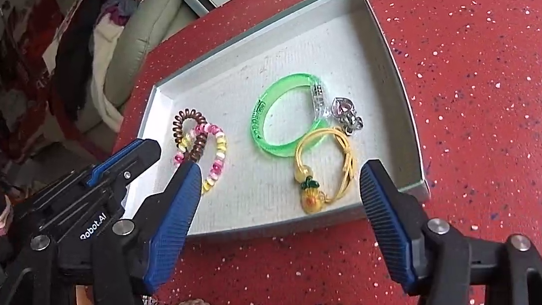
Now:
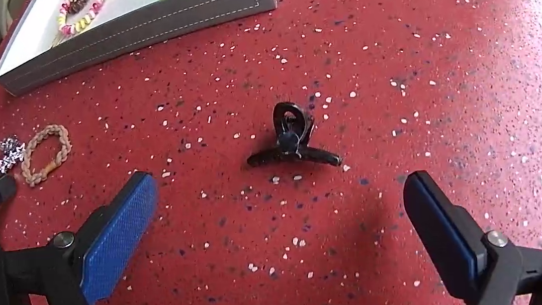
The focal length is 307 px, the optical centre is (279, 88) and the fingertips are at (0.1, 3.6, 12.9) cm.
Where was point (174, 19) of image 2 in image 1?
[321, 220]
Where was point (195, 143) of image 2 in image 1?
out of view
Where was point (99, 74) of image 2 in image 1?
[241, 254]
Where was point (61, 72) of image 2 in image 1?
[196, 240]
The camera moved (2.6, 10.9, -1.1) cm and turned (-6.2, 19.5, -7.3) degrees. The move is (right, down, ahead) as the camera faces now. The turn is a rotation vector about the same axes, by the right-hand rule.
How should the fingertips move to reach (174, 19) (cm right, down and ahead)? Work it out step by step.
Match in image 1: (321, 220)
Lens distortion: too large to triangulate
Depth ≈ 19.3 cm
Right of the camera ≈ -7.0 cm
Down from the camera ≈ -4.6 cm
From the fingertips = (right, down, depth) − fingertips = (-7.0, -4.6, 19.3) − (0.1, 3.6, 12.9) = (-7.1, -8.2, 6.4) cm
Between the fingers? no
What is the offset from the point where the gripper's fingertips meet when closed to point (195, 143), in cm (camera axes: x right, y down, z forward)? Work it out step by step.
Match in image 1: out of view, so can't triangulate
Depth ≈ 16.2 cm
Right of the camera ≈ -4.6 cm
Down from the camera ≈ 3.0 cm
From the fingertips = (right, down, depth) − fingertips = (-4.6, 3.0, 16.2) − (0.1, 3.6, 12.9) = (-4.7, -0.6, 3.3) cm
Between the fingers? no
